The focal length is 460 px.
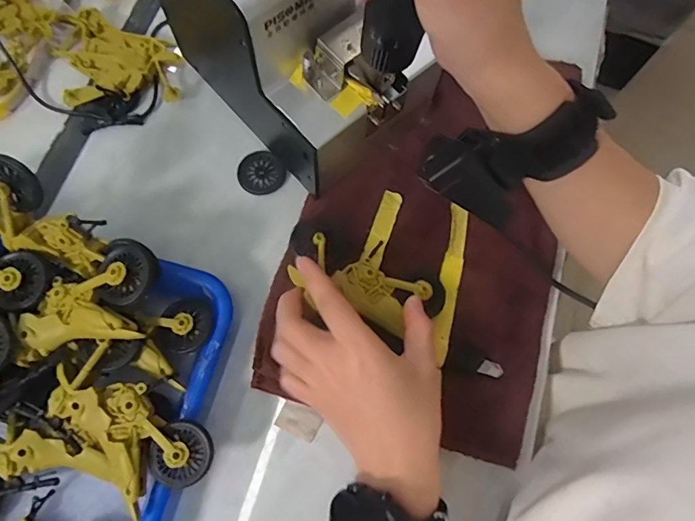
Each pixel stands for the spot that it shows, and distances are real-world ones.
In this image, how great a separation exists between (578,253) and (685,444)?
0.139m

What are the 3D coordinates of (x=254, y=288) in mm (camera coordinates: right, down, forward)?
(-71, 21, 353)

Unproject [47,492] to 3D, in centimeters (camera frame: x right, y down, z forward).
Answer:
(-18.7, 14.5, 28.7)

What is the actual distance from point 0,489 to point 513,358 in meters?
0.346

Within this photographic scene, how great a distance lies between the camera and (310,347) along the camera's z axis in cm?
28.4

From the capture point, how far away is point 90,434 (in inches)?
10.98

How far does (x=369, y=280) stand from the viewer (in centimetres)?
32.7

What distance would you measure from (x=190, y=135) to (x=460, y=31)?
254 millimetres

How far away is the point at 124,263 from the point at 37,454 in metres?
0.128

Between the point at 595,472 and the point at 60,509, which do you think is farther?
the point at 60,509

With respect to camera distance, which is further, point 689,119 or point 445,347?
point 689,119

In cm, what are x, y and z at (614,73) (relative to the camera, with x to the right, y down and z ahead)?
(73.6, -51.7, 127.2)

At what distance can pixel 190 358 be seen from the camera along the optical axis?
30.6 centimetres

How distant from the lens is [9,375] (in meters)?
0.276

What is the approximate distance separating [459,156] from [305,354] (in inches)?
5.84

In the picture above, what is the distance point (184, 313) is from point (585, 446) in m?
0.262

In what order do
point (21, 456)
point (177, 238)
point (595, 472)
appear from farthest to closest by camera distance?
point (177, 238) > point (21, 456) > point (595, 472)

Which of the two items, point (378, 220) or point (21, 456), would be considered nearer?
point (21, 456)

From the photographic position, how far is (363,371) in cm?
26.8

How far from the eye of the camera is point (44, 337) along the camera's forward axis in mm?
284

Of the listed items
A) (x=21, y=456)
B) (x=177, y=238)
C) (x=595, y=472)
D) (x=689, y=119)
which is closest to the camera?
(x=595, y=472)

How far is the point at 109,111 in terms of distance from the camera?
15.10 inches

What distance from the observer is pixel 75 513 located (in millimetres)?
289
